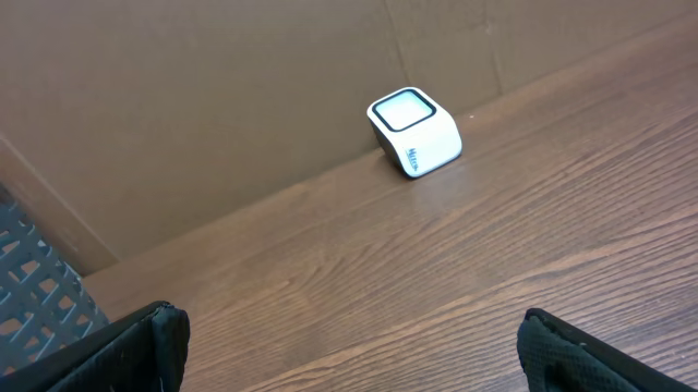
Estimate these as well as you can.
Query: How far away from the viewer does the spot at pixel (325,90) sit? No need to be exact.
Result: 0.58 m
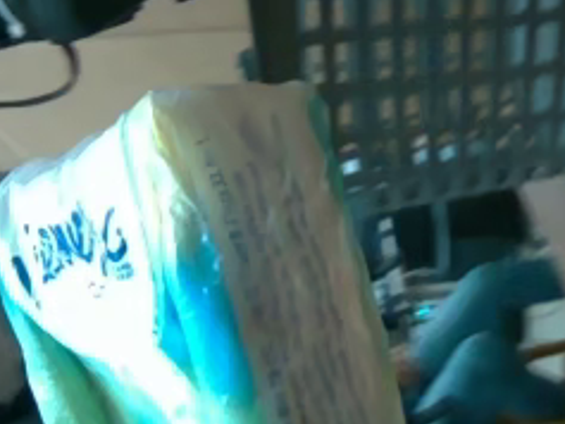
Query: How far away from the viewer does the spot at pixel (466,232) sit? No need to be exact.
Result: 3.35 m
